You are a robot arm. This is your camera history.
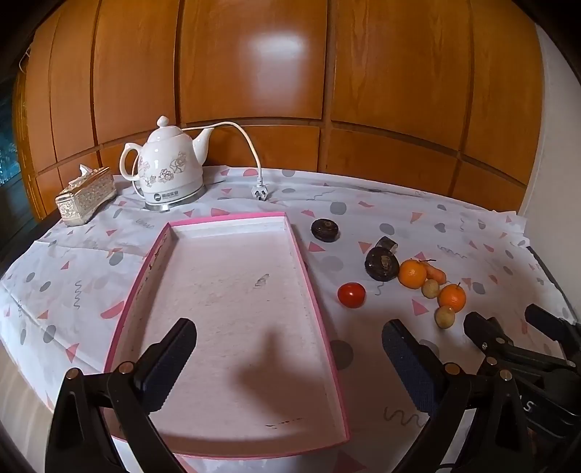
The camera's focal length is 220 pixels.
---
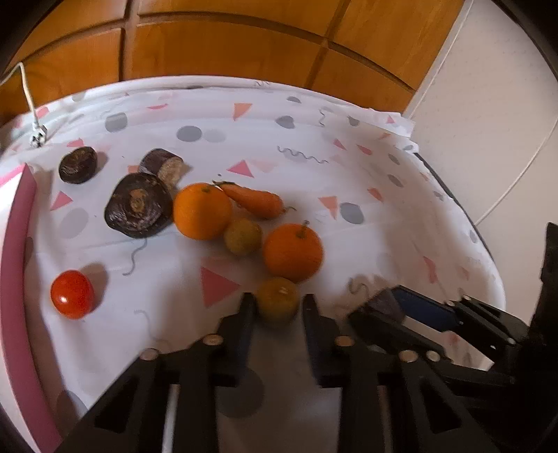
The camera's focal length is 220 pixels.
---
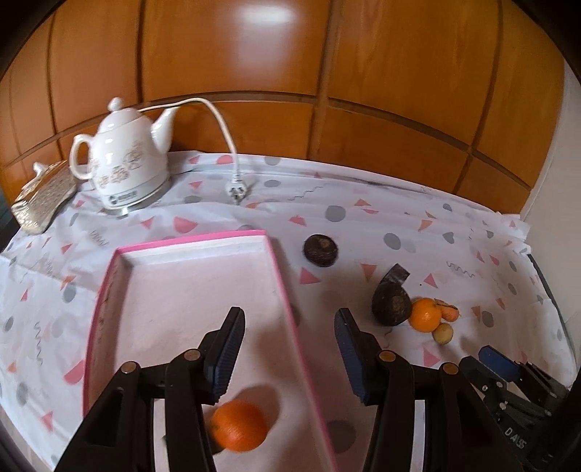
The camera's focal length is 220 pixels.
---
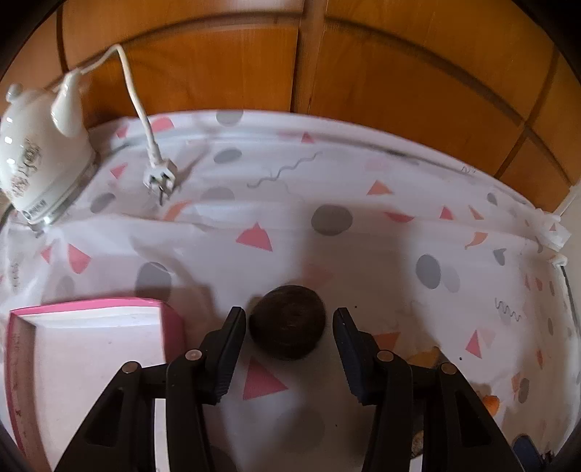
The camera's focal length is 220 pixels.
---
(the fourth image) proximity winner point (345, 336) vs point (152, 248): point (345, 336)
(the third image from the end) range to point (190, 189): 5.0 inches
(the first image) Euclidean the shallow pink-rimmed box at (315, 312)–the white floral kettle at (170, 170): 15.2 inches
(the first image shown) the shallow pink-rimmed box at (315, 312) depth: 7.4 inches
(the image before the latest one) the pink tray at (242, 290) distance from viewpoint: 8.8 inches
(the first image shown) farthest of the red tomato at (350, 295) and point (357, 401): the red tomato at (350, 295)
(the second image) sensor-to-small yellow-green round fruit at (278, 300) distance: 4.4 inches
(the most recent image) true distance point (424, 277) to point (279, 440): 6.5 inches
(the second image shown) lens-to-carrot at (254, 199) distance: 6.0 inches
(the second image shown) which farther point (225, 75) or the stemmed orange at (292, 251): point (225, 75)
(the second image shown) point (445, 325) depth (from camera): 4.1 inches
